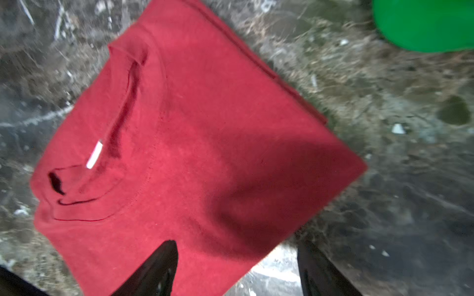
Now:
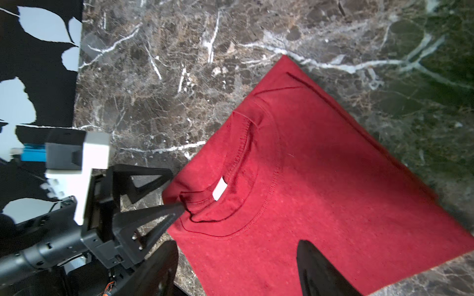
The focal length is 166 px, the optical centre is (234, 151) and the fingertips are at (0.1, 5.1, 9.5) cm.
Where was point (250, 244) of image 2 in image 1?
[137, 221]
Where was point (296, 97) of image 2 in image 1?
[183, 23]
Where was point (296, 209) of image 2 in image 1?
[184, 162]
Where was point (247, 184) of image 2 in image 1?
[131, 142]
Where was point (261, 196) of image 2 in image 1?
[146, 154]
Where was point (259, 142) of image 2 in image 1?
[144, 85]
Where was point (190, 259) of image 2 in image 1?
[70, 260]
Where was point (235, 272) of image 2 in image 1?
[122, 264]
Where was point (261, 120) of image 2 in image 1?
[146, 57]
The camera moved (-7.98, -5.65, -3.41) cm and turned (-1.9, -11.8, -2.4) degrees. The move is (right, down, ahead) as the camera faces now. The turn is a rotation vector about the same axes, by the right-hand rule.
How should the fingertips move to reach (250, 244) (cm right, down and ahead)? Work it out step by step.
Same point in image 1: (137, 221)
Lens distortion: small
With the camera's turn undone = (137, 221) rotated by (1.9, 11.8, 2.4) degrees = (177, 206)
Disparity in x = 177 − 250 = -73 px
Pixels from centre = 177 − 234 = -57 px
Depth = (focal length × move right − pixels from centre × move ahead) ÷ disparity = (166 × (-7.98) − (-57) × (-3.41)) ÷ (-73) = (-1324.68 − 194.37) ÷ (-73) = -1519.05 ÷ (-73) = 20.8 cm
Right of the camera ≈ 2.0 cm
Down from the camera ≈ 10.9 cm
Offset = (right, down, depth) − fingertips = (2.0, 10.9, 20.8) − (0.1, 5.1, 9.5) = (1.9, 5.8, 11.3) cm
Between the fingers? no
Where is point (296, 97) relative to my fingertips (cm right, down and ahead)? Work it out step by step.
Same point in image 1: (183, 23)
Lens distortion: small
With the camera's turn undone = (183, 23) rotated by (1.9, 11.8, 2.4) degrees = (223, 18)
Disparity in y = 18 − 97 = -79 px
Pixels from centre = 18 − 151 = -133 px
Depth = (focal length × move down − pixels from centre × move ahead) ÷ disparity = (166 × (-5.65) − (-133) × (-3.41)) ÷ (-79) = (-937.9 − 453.53) ÷ (-79) = -1391.43 ÷ (-79) = 17.6 cm
Right of the camera ≈ 6.5 cm
Down from the camera ≈ -5.3 cm
Offset = (right, down, depth) − fingertips = (6.5, -5.3, 17.6) − (0.1, 5.1, 9.5) = (6.4, -10.4, 8.1) cm
Between the fingers? no
